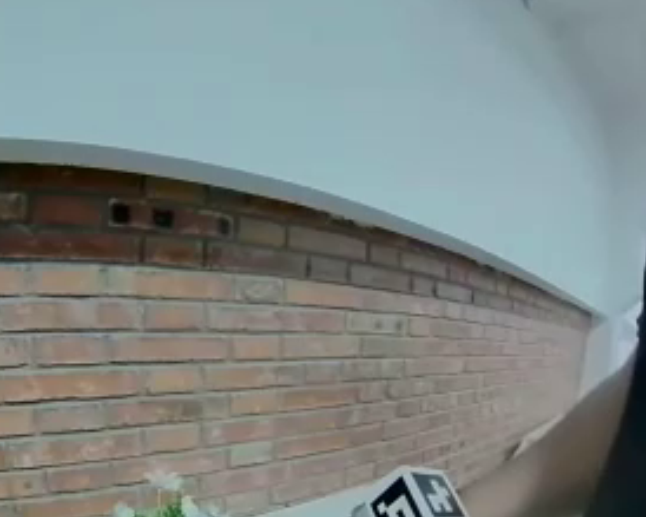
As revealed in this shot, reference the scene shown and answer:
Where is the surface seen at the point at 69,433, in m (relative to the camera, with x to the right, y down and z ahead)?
(-0.414, 0.273, 0.435)

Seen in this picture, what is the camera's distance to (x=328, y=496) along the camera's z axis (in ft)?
2.65

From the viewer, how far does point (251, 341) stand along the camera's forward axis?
69.9cm

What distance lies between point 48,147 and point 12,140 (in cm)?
4.8

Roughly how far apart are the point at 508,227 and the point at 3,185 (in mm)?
1309

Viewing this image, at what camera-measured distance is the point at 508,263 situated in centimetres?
120.7

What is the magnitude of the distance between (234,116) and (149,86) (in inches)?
5.28

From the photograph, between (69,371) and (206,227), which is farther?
(206,227)

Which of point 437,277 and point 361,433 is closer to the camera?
point 361,433

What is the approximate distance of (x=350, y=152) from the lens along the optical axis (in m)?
0.72

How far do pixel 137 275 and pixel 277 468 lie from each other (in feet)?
1.74

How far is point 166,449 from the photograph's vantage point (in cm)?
54.7

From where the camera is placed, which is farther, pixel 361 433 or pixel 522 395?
pixel 522 395

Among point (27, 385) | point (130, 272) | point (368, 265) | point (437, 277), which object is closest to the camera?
point (27, 385)

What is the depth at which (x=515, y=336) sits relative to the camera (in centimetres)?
158.9

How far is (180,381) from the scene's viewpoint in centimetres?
58.6

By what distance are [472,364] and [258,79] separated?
1.17 m

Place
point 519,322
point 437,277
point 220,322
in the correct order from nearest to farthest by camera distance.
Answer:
point 220,322 → point 437,277 → point 519,322

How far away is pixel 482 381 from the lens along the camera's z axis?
137.1 centimetres

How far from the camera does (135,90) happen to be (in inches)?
18.05

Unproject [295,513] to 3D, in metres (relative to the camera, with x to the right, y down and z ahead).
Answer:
(-0.029, 0.592, 0.708)

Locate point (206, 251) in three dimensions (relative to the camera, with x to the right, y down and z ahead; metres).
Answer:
(-0.212, -0.020, 0.654)

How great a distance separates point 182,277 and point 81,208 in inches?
8.42
